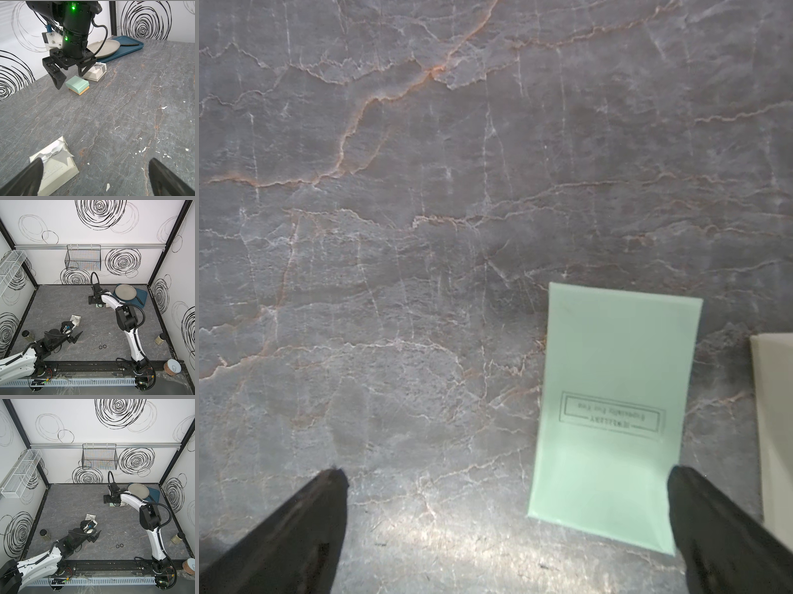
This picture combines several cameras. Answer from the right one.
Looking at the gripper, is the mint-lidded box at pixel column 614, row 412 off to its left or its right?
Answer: right
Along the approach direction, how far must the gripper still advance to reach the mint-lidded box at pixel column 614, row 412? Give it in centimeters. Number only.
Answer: 2.2
